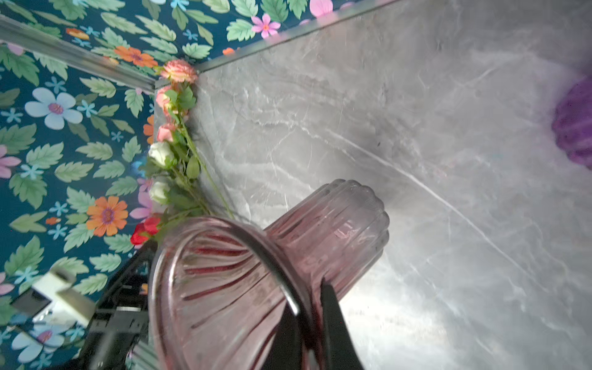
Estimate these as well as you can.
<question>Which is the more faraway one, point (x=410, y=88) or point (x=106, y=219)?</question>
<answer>Point (x=106, y=219), I'd say.</answer>
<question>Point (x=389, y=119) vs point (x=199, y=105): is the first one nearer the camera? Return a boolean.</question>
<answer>True</answer>
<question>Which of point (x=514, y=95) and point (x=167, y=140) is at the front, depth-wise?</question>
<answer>That's point (x=514, y=95).</answer>
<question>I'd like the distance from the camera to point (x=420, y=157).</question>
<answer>About 303 mm.</answer>
